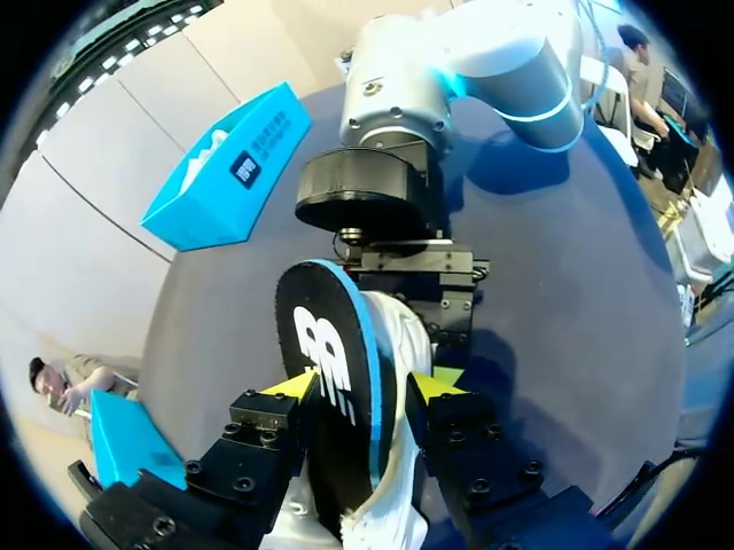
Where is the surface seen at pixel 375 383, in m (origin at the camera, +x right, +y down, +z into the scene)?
(0.004, 0.041, 0.091)

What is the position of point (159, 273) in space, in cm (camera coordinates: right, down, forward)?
(-136.3, -4.9, 118.7)

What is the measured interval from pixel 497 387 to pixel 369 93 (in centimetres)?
25.2

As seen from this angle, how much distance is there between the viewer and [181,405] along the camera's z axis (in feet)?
0.907

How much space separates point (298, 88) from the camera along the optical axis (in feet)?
5.849

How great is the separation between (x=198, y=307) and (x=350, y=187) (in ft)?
1.271

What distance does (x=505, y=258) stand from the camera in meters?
0.209

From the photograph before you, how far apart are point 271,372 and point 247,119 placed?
414 mm

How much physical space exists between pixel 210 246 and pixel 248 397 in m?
0.447

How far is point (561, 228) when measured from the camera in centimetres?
19.5

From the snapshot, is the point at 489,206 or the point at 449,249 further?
the point at 489,206

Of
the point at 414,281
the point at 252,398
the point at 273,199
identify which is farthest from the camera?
the point at 273,199

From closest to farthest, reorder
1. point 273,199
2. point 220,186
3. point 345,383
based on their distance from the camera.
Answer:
point 345,383 < point 220,186 < point 273,199

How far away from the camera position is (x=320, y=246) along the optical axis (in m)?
0.299

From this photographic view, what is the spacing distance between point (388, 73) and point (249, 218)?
32.1 centimetres

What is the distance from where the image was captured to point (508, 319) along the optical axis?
0.185m

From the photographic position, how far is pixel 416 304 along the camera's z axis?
0.731 feet

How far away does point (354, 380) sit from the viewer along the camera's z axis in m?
0.098

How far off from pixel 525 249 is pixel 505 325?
8.3 cm

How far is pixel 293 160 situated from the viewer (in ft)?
1.431

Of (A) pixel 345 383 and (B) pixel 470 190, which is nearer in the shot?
(A) pixel 345 383

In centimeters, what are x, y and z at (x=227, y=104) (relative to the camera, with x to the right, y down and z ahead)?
(-124.1, -159.1, 149.4)

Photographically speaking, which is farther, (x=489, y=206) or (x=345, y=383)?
(x=489, y=206)
